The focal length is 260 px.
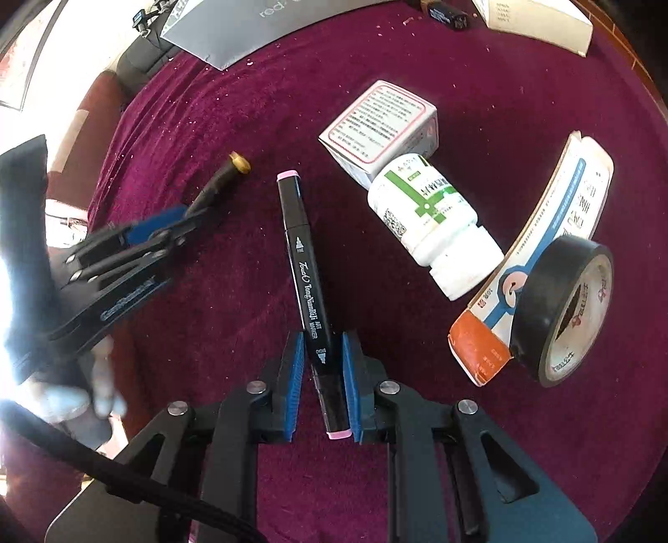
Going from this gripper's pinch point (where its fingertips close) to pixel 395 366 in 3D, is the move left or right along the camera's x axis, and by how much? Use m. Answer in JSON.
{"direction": "right", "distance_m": 0.036}

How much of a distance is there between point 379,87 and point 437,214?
0.239 ft

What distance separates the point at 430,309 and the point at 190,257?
183 mm

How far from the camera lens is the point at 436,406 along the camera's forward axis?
6.9 centimetres

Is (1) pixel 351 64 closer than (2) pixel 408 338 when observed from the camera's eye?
No

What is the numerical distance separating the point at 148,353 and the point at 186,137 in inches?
9.26

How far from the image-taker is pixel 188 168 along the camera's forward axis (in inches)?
8.39

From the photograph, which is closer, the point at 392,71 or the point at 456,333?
the point at 456,333

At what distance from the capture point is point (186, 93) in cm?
24.9

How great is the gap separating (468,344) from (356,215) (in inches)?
3.41

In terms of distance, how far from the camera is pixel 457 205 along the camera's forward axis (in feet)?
0.275

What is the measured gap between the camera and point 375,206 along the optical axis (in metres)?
0.103

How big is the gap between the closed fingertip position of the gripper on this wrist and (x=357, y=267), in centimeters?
4.4

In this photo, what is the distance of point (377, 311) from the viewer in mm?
127

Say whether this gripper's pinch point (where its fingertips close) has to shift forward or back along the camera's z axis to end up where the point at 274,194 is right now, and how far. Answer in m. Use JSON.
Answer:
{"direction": "forward", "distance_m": 0.033}

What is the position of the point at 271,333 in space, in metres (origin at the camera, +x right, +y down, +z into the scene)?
(-0.031, 0.036, 0.152)

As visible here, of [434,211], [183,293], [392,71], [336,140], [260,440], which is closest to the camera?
[260,440]

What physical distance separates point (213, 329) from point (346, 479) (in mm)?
139

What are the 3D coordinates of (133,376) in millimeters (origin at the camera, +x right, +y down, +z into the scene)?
(-191, 103, 195)

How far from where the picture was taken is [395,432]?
0.062 metres

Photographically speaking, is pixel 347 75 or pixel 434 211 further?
pixel 347 75

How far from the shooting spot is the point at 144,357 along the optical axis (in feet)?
0.711

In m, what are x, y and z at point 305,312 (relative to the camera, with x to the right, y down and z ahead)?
(-0.008, 0.017, 0.118)

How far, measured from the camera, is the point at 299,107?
0.162 meters

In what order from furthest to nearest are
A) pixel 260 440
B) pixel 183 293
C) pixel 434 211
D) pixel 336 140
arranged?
pixel 183 293, pixel 336 140, pixel 434 211, pixel 260 440

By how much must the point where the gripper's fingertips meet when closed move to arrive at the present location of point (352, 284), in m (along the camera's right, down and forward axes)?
(0.015, -0.032, 0.005)

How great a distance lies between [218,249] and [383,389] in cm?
15.2
